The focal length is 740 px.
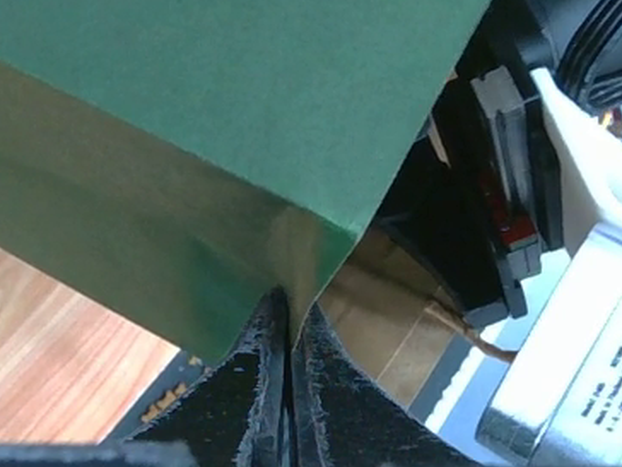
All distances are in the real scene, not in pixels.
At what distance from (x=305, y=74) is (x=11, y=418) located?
0.870 feet

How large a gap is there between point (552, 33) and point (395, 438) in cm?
10.3

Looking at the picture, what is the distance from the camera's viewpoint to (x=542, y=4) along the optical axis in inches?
5.88

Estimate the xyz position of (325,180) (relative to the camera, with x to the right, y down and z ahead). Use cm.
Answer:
(0.2, -0.8, 10.5)

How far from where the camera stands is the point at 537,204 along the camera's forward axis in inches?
6.51

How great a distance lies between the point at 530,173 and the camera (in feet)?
0.510

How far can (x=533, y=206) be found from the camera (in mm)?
167

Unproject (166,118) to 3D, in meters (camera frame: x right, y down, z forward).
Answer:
(-0.022, -0.017, 0.111)

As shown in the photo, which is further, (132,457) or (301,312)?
(301,312)

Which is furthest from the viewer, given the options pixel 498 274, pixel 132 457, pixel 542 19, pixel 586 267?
pixel 498 274

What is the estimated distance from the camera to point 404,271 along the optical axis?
0.221m

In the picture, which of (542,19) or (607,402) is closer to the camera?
(607,402)

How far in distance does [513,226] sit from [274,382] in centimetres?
9.8

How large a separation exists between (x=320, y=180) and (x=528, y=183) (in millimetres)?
71

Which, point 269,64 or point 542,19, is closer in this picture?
point 269,64

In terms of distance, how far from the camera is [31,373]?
0.322m

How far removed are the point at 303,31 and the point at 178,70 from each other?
20 millimetres

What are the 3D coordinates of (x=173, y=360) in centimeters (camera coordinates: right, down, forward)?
(-6.9, 6.3, 36.8)

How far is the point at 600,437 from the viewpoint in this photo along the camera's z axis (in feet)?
0.388

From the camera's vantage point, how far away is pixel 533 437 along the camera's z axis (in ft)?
0.398

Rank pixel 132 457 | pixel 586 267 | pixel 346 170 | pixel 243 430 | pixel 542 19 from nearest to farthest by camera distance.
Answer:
pixel 132 457 → pixel 243 430 → pixel 346 170 → pixel 586 267 → pixel 542 19

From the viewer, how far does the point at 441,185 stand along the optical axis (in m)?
0.215

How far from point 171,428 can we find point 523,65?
3.80 inches
